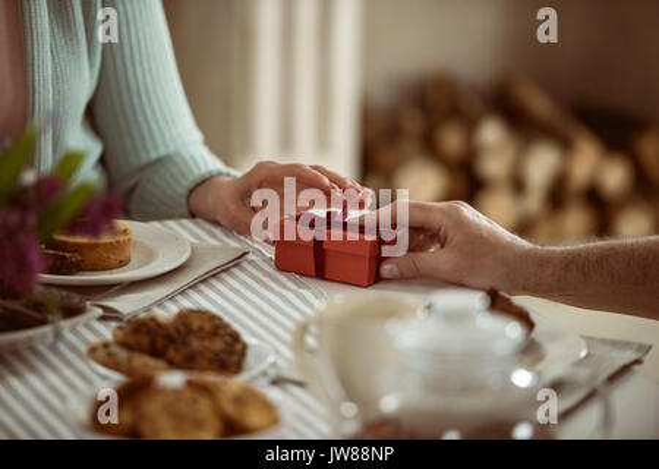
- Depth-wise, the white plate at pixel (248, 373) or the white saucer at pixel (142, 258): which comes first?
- The white plate
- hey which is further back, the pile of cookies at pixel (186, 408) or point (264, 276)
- Point (264, 276)
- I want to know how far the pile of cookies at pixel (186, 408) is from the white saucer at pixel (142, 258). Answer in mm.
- About 396 millimetres
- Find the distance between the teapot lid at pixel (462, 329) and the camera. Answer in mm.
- About 882 millimetres
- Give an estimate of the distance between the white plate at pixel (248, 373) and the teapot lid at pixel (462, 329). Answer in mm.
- About 181 millimetres
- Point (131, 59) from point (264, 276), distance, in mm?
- About 493 millimetres
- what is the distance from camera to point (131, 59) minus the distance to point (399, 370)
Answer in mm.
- About 726 millimetres
